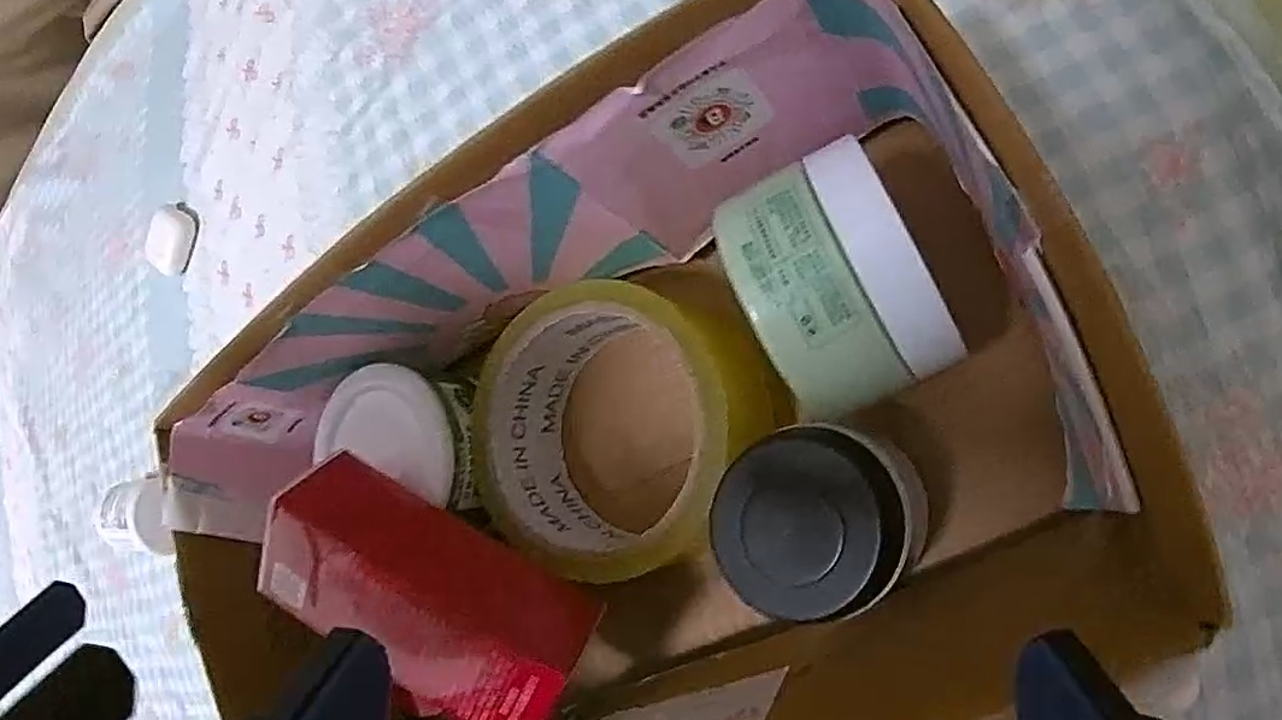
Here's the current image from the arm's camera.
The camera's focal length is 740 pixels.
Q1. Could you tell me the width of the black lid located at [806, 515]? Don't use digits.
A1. five centimetres

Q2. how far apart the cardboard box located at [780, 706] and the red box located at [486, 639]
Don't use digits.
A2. eight centimetres

